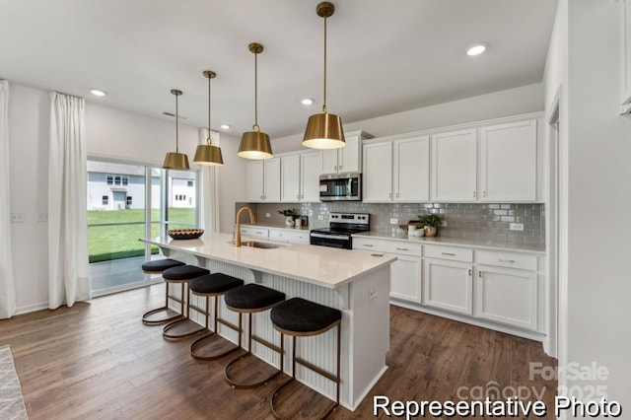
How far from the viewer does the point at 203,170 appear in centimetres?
480

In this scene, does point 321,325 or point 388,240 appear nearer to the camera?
point 321,325

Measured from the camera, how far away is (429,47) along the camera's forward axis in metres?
2.31

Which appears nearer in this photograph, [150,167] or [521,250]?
[521,250]

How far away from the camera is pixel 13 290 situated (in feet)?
10.2

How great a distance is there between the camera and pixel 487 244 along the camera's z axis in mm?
2906

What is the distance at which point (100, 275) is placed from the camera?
158 inches

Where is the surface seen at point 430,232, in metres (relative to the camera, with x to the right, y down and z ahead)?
(1.51, 0.29, 3.43)

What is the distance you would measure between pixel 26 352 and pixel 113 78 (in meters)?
2.86

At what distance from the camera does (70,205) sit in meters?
3.41

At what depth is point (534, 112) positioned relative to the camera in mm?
2758

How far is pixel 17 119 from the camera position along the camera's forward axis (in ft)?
10.3

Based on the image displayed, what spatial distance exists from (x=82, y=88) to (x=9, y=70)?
0.58 meters

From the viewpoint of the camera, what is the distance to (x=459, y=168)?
318 cm

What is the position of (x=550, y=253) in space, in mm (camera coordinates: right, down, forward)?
(2048, 382, 2273)

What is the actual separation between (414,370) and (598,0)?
2619 millimetres

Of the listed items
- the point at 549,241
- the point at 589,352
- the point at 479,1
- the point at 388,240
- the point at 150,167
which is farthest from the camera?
the point at 150,167

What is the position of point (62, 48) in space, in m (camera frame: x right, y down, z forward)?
(-2.31, -1.47, 2.38)

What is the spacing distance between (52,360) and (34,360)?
158 millimetres

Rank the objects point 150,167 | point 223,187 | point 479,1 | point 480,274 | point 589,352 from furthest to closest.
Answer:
point 223,187
point 150,167
point 480,274
point 479,1
point 589,352

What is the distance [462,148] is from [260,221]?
4227mm

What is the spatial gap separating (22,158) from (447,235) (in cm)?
545

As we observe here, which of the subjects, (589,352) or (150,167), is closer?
(589,352)
